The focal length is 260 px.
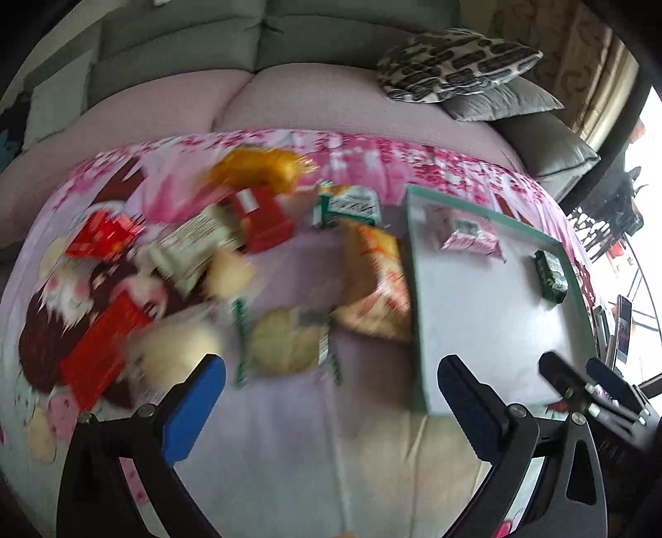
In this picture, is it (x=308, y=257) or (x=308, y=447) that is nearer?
(x=308, y=447)

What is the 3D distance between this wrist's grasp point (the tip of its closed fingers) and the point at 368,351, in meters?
0.071

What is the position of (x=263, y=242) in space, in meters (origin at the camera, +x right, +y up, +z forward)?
(-0.058, 0.037, 0.214)

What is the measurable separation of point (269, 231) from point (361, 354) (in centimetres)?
12.6

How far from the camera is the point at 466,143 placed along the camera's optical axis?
41.7 centimetres

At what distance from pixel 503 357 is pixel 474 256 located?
0.118 meters

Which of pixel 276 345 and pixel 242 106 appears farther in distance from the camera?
pixel 242 106

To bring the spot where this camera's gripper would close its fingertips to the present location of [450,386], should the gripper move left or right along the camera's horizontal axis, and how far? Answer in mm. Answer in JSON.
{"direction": "right", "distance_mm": 50}

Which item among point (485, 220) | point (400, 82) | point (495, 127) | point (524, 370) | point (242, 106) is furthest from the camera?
point (495, 127)

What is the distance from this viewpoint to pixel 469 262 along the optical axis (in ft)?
0.823

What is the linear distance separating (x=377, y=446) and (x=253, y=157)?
285 millimetres

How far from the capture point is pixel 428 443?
0.521 feet

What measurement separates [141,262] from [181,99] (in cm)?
51.1

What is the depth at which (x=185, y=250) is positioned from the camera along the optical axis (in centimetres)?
19.3

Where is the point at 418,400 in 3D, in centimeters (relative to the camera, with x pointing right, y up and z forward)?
(6.3, -8.2, 16.0)

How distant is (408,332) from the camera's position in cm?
18.7

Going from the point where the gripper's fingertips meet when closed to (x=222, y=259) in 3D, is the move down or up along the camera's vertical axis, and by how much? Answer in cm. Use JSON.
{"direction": "up", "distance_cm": 5.4}

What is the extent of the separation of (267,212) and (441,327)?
7.33 inches

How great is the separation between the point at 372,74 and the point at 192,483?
89.8cm

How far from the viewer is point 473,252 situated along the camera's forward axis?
0.254 m

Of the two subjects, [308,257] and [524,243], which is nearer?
[308,257]

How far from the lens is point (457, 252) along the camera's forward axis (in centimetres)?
25.4

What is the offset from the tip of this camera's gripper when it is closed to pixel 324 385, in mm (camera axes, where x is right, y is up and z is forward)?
(-4, -39, 45)

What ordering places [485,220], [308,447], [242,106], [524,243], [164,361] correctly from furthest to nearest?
1. [242,106]
2. [524,243]
3. [485,220]
4. [308,447]
5. [164,361]

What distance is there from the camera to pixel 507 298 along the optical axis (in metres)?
0.236

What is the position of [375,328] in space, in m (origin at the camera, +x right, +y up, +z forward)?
(0.033, -0.032, 0.183)

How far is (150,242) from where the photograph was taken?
0.209 meters
